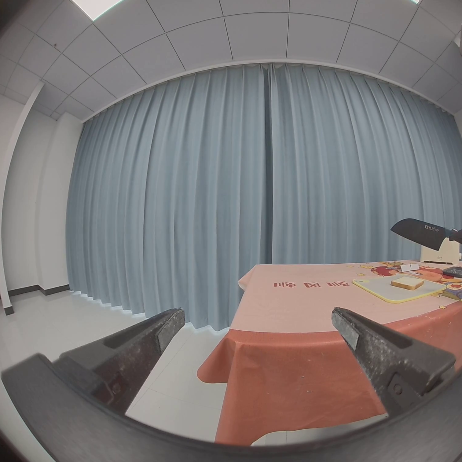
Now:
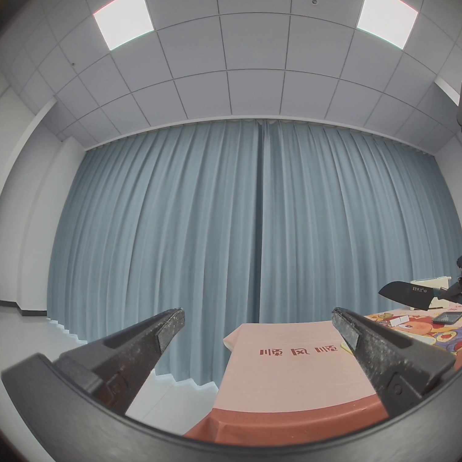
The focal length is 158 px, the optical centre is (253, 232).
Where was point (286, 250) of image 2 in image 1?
[297, 196]
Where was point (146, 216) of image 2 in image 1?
[154, 174]
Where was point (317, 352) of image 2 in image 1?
[329, 286]
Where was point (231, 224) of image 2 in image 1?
[240, 172]
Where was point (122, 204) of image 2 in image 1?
[128, 166]
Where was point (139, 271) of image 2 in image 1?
[153, 228]
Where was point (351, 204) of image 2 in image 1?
[365, 152]
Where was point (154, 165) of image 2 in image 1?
[156, 122]
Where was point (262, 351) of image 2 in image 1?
[276, 284]
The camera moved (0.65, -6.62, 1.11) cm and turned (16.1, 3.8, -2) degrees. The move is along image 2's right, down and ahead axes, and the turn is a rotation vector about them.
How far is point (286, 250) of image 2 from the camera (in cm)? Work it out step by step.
In image 1: (297, 196)
Lens distortion: small
With the camera's turn undone = (297, 196) rotated by (-16.1, -3.8, 2) degrees = (285, 243)
Parallax in y = 243 - 250 = -7 px, too small to triangulate
Estimated depth ~ 126.2 cm
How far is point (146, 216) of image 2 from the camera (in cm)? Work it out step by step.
In image 1: (154, 174)
Lens distortion: too large to triangulate
Estimated depth ~ 138.7 cm
